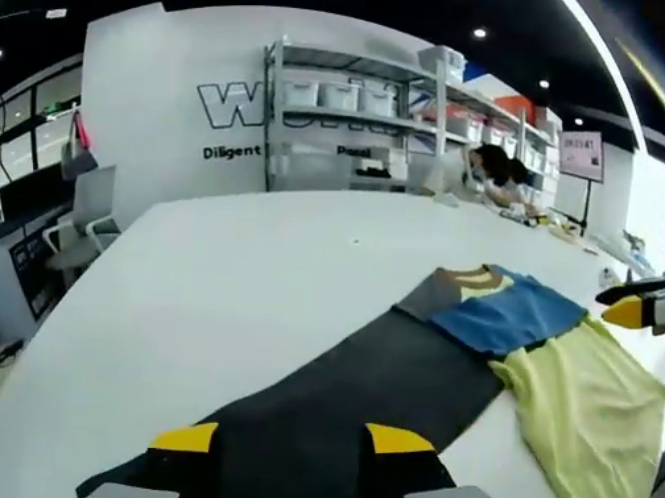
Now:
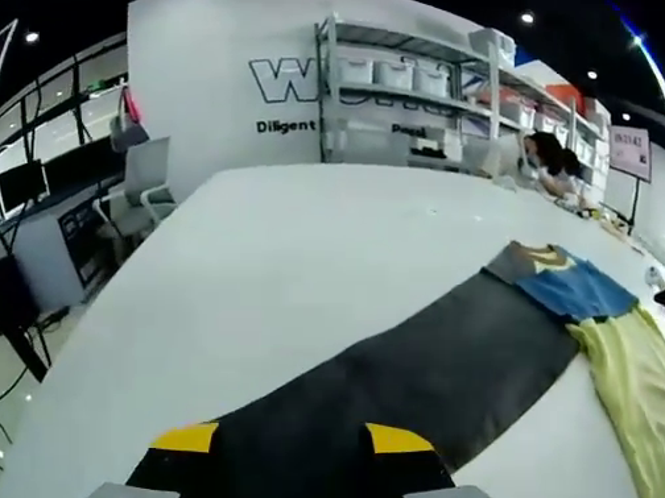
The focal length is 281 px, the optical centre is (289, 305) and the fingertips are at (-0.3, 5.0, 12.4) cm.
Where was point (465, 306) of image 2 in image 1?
[360, 354]
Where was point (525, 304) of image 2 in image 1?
[440, 343]
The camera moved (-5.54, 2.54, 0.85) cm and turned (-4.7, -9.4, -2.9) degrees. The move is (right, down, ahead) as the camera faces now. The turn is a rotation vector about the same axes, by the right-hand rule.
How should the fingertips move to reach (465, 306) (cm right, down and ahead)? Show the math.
In image 1: (360, 354)
Lens distortion: too large to triangulate
Depth ~ 20.7 cm
Right of the camera ~ 15.1 cm
Down from the camera ~ 0.1 cm
From the fingertips = (right, down, depth) - fingertips = (15.1, 0.1, 20.7) - (-0.3, 5.0, 12.4) = (15.4, -4.9, 8.3) cm
Would the fingertips close on that exact spot? no
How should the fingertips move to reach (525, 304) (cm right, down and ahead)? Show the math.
In image 1: (440, 343)
Lens distortion: too large to triangulate
Depth ~ 19.9 cm
Right of the camera ~ 22.8 cm
Down from the camera ~ 0.0 cm
From the fingertips = (right, down, depth) - fingertips = (22.8, 0.0, 19.9) - (-0.3, 5.0, 12.4) = (23.1, -5.0, 7.5) cm
Would the fingertips close on that exact spot? no
